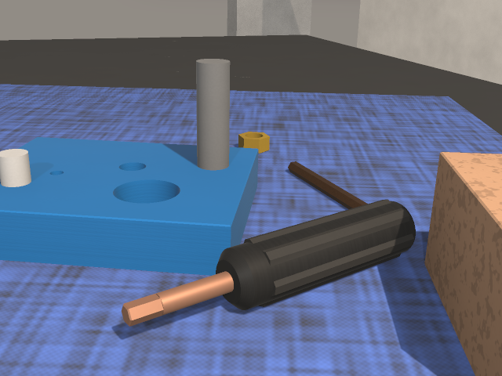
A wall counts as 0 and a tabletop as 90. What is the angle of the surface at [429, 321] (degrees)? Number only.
90
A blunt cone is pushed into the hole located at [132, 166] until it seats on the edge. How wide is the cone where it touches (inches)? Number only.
0.5
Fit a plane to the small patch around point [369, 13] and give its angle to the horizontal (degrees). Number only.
90
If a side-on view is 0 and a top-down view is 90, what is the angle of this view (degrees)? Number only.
20
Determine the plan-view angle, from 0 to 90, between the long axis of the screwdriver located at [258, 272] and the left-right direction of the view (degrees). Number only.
36
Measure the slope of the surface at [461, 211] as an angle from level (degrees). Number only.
90
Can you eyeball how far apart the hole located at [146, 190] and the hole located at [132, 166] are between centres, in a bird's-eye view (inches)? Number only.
1.2
